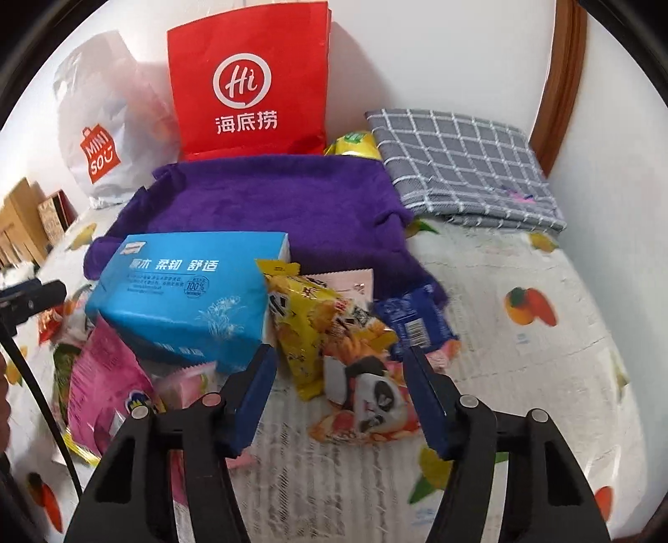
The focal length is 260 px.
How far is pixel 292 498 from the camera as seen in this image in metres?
0.109

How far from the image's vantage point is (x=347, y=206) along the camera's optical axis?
0.971 ft

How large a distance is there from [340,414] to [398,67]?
0.494 metres

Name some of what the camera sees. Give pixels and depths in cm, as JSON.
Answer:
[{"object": "blue tissue pack", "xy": [188, 301], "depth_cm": 13.0}, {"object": "blue packet", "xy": [413, 321], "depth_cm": 18.0}, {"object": "panda packet", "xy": [368, 401], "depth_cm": 11.6}, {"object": "grey checked cloth", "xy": [464, 166], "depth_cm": 33.5}, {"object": "yellow snack bag", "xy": [309, 321], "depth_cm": 13.4}]

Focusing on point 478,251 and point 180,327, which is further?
point 478,251

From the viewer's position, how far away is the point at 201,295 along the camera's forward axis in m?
0.133

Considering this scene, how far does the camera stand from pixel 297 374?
0.151 metres

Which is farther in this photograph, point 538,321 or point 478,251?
point 478,251

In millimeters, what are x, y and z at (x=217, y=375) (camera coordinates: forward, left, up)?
(159, 86, -64)

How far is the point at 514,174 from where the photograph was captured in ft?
1.144

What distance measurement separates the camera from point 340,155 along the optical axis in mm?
334

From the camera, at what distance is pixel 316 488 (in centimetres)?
11.5

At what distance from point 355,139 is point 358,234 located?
19.3cm

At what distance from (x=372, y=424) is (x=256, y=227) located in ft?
0.753

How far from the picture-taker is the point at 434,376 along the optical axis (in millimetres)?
86

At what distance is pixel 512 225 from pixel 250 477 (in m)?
0.410

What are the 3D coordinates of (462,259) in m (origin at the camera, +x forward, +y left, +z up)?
(0.256, -0.133, 0.027)

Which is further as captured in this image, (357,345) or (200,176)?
(200,176)
